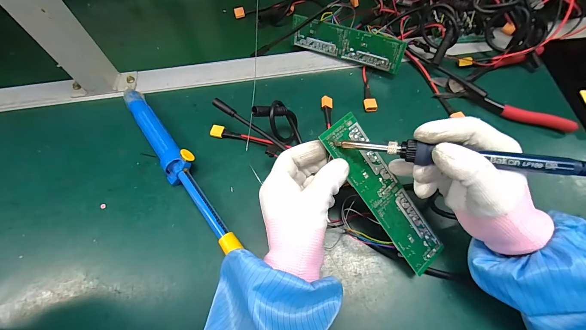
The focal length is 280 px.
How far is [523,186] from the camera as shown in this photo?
0.739ft

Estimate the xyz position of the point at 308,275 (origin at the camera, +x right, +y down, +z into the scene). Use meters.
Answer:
(0.013, 0.093, 0.240)

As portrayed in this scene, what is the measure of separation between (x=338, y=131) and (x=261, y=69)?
0.759 feet

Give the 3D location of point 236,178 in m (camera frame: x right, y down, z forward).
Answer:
(-0.073, 0.018, 0.365)

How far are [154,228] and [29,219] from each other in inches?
6.69

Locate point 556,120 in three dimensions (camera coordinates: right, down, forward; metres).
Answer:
(0.340, -0.058, 0.367)

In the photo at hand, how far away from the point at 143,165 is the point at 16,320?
0.685 feet

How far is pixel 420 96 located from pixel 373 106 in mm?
75

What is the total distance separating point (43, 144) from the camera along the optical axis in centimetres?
41.0

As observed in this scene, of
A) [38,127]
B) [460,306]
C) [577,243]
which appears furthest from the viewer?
[38,127]

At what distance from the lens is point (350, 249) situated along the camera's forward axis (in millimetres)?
320

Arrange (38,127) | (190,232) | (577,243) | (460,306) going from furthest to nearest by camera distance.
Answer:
(38,127) → (190,232) → (460,306) → (577,243)

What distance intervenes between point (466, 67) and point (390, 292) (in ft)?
1.147

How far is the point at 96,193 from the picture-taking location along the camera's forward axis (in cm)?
36.7

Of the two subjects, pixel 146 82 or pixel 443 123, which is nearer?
pixel 443 123

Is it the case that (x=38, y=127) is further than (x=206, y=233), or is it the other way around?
(x=38, y=127)

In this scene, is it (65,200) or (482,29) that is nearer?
(65,200)

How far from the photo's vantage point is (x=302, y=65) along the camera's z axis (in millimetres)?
450

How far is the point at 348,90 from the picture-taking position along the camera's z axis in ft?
1.388

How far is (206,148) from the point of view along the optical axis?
385 millimetres

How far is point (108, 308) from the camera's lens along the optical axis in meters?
0.305

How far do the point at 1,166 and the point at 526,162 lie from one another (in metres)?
0.593

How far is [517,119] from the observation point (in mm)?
382
